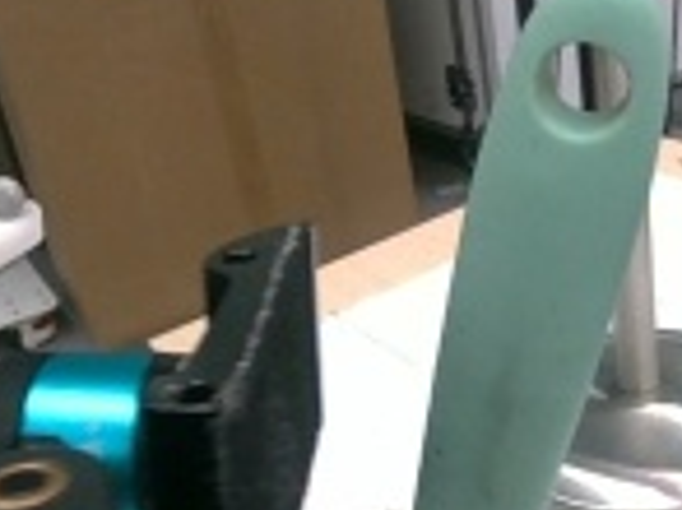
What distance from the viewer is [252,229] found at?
6.267 feet

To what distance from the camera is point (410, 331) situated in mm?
554

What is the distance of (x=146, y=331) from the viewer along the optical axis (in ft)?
6.17

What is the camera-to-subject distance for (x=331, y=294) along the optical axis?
2.035ft

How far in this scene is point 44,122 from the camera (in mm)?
1690

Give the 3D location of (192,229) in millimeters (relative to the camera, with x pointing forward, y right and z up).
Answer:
(1856, -263, 46)

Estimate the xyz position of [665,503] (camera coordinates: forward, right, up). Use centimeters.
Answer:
(38.3, 12.7, -9.7)

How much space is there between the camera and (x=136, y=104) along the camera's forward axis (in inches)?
68.62

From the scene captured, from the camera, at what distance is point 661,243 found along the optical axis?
0.59 meters

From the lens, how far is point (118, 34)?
5.567 ft
